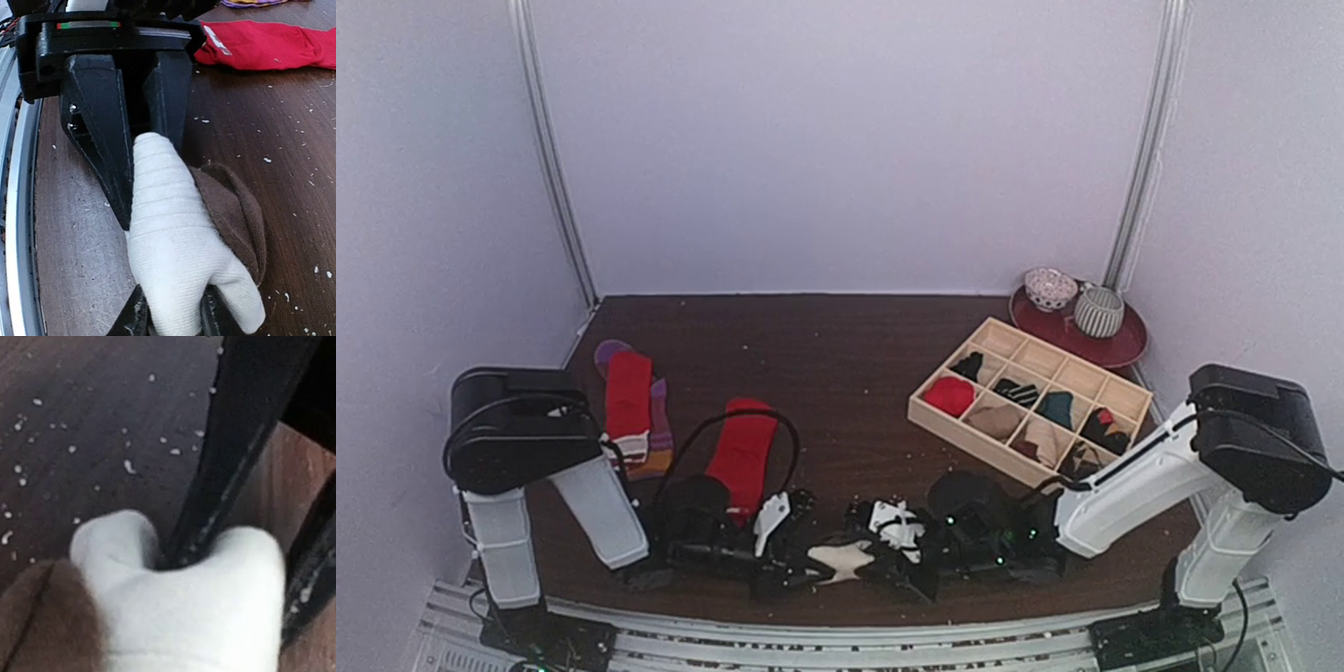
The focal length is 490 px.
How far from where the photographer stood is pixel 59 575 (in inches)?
3.83

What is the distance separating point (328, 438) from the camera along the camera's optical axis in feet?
0.478

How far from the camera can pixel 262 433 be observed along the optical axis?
99 millimetres

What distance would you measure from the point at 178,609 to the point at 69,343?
17.6 centimetres

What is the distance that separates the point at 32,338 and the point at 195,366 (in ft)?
0.278

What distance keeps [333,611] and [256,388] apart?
97mm

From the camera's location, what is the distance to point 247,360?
3.87 inches

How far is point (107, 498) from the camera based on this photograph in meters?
0.161

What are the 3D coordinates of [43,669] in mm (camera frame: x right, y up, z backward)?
(-21, -28, -79)

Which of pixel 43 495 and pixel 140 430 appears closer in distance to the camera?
pixel 43 495

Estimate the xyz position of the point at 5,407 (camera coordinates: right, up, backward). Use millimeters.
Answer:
(-61, 37, -176)

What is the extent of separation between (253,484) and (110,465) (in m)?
0.059

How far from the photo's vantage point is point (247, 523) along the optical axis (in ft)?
0.581

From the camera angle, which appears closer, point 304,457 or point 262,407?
point 262,407

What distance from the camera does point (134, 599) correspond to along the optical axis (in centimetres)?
8.8

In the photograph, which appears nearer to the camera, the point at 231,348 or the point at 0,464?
the point at 231,348

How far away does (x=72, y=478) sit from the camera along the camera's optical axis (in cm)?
16.2

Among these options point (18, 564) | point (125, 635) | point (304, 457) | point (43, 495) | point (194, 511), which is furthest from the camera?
point (304, 457)

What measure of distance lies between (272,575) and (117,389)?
13.7 centimetres

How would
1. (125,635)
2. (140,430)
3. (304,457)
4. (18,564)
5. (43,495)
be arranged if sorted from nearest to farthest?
(125,635), (18,564), (43,495), (140,430), (304,457)

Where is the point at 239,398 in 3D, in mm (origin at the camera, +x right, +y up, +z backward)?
(15, 22, -99)

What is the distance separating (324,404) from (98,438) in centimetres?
8.5

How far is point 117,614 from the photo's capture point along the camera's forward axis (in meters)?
0.086
